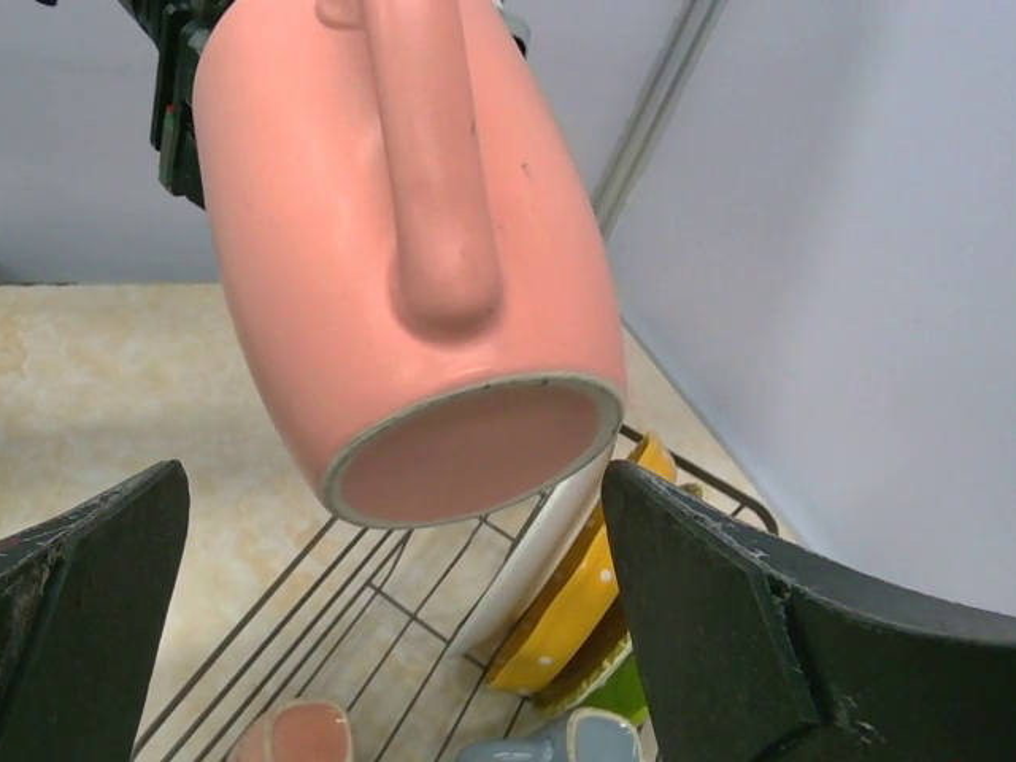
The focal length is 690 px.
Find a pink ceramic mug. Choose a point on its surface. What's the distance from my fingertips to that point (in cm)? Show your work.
Where the fingertips would meet: pixel (396, 480), depth ≈ 14.9 cm
Pink ceramic mug: pixel (407, 237), depth ≈ 10.4 cm
Forward = object depth - fingertip depth = 10.4 - 14.9 = -4.5 cm
Right of the fingertips ≈ 0.3 cm
Down from the fingertips ≈ -4.3 cm
Distance = √(forward² + right² + down²) = √((-4.5)² + 0.3² + (-4.3)²) = 6.2 cm
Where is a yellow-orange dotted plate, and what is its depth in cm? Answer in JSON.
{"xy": [580, 591], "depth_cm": 35.4}
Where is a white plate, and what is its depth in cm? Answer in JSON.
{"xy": [519, 580], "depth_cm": 36.5}
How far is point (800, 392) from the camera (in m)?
0.680
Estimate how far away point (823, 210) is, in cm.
64.8
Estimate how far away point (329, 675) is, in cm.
45.6
